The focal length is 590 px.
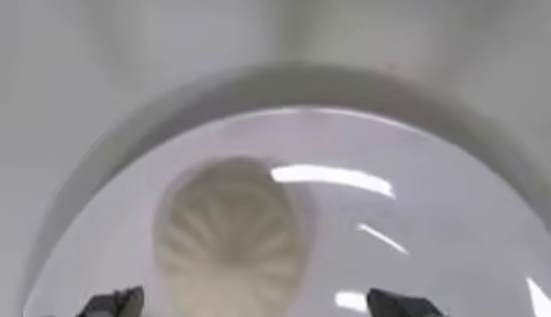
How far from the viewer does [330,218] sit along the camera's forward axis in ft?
1.08

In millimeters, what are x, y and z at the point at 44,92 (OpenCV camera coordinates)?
(-131, -37, 324)

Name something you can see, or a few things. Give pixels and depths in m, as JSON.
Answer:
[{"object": "pleated baozi", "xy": [224, 240], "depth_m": 0.283}]

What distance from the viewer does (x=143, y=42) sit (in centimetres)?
32.7

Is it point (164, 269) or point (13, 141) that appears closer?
point (164, 269)

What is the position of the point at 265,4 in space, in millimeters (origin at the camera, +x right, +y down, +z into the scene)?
(-6, -86, 332)

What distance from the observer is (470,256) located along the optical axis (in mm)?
331

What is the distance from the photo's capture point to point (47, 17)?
0.32 m

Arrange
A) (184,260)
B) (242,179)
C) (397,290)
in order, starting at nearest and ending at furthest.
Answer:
(184,260) < (242,179) < (397,290)

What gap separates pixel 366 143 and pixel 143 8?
0.14m

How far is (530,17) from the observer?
1.125 feet

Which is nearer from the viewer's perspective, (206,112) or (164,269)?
(164,269)

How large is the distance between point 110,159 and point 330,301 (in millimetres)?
147

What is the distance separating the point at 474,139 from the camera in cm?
34.3

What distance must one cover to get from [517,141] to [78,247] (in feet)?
0.82

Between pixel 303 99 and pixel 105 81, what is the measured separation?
11.2 cm

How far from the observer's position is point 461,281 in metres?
0.33

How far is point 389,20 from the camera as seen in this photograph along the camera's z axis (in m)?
0.34
